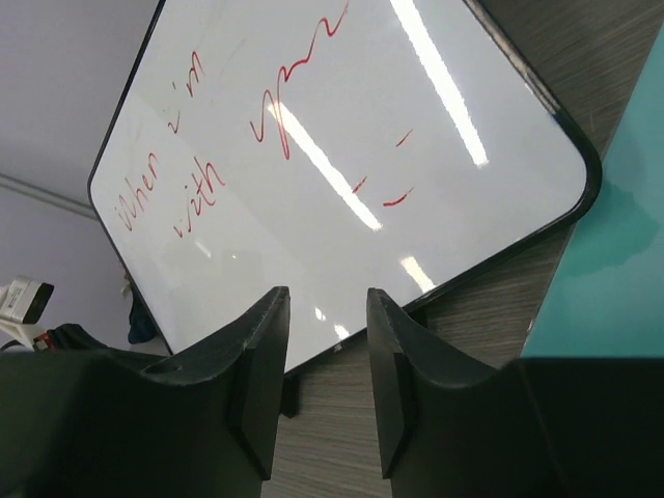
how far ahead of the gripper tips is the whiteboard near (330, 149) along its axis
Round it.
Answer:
About 0.13 m.
